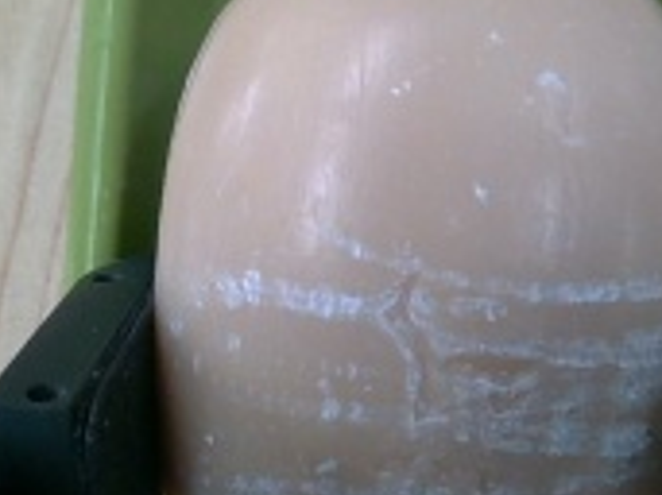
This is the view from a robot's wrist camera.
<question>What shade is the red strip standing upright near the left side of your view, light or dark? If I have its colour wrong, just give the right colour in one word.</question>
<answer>Green</answer>
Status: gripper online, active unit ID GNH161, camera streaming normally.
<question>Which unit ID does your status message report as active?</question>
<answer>Unit ID GNH161</answer>
<question>Tell me the distance between the camera and the point at x=195, y=1. (in mm) Digits only.</question>
<answer>110</answer>
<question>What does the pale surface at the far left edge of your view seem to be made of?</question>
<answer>Light-coloured wood</answer>
<question>How far into the scene is the point at x=183, y=377, counting from the camera? (in mm) Digits only.</question>
<answer>77</answer>
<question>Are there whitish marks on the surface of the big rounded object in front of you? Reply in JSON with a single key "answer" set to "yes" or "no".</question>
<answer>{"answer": "yes"}</answer>
